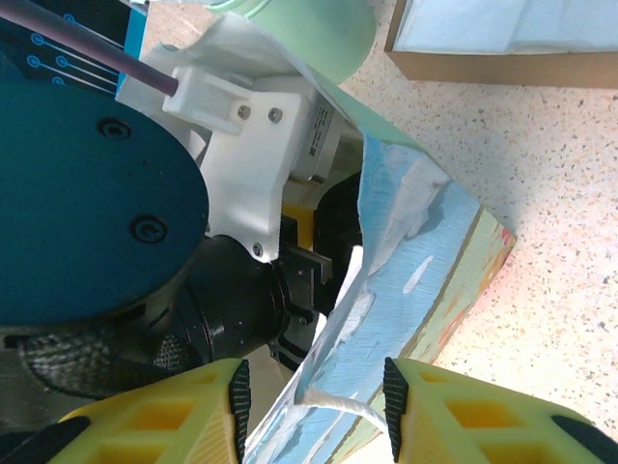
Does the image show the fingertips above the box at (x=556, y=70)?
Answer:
No.
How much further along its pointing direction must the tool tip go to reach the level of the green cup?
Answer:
334 mm in the pointing direction.
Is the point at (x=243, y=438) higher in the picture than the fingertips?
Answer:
No.
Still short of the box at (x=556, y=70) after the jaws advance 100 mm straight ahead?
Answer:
Yes
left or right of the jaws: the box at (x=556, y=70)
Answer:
Right, no doubt.
